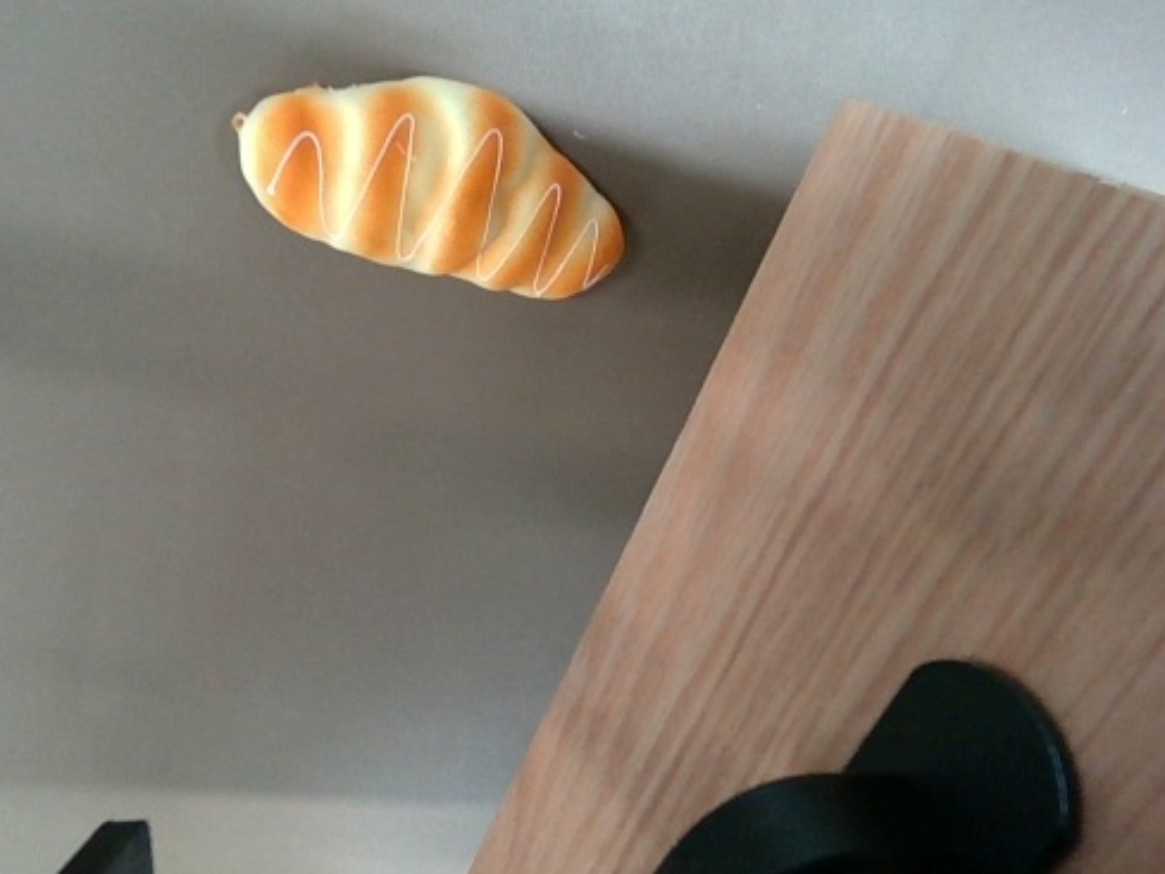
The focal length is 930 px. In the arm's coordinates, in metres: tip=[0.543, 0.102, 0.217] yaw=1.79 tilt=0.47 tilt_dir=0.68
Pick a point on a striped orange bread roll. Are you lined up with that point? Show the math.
Striped orange bread roll: pixel (430, 186)
Going straight down, the gripper lands at: (316, 317)
Error right in the picture ≈ 0.038 m
Error up in the picture ≈ 0.054 m
Picture right, in the arm's axes = (cos(yaw), sin(yaw)) = (cos(1.79), sin(1.79)) = (-0.217, 0.976)
Picture up, in the arm's axes = (-sin(yaw), cos(yaw)) = (-0.976, -0.217)
Move = error right × picture right + error up × picture up = 0.038 × (-0.217, 0.976) + 0.054 × (-0.976, -0.217) = (-0.061, 0.025) m
New position = tip + move = (0.543, 0.102) + (-0.061, 0.025) = (0.482, 0.127) m
Distance to move = √((-0.061)² + 0.025²) = 0.066 m
Lined up (within 0.02 m)? 0.066 ≥ 0.02, so no
